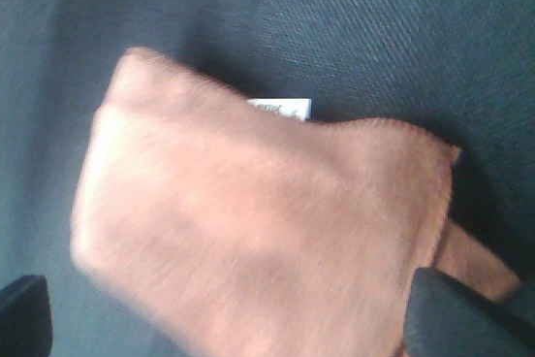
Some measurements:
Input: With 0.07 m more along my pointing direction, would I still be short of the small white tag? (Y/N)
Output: Y
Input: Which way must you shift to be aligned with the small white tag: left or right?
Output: right
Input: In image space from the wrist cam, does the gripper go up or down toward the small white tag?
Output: up
